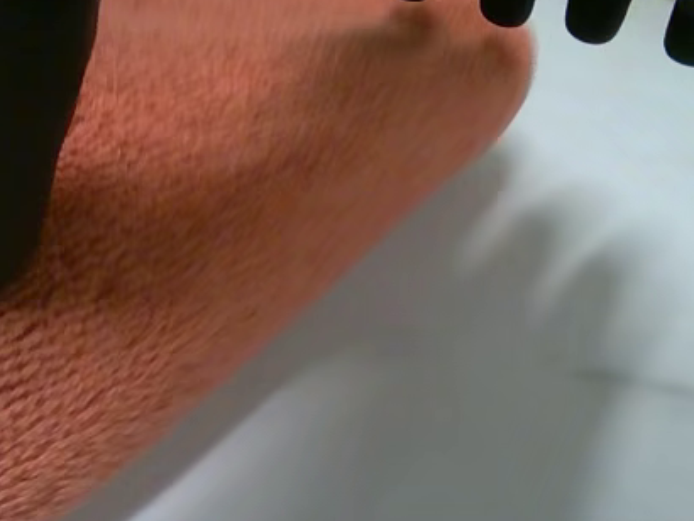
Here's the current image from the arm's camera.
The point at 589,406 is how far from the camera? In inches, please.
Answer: Roughly 6.2 in from the viewpoint.
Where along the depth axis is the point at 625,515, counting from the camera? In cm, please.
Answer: 13.5 cm from the camera.
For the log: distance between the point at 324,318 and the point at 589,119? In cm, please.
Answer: Close to 19.5 cm.
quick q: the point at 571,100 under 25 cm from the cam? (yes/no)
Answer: No.
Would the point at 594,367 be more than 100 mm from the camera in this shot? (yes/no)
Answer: Yes.
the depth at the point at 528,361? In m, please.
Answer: Depth: 0.166 m.
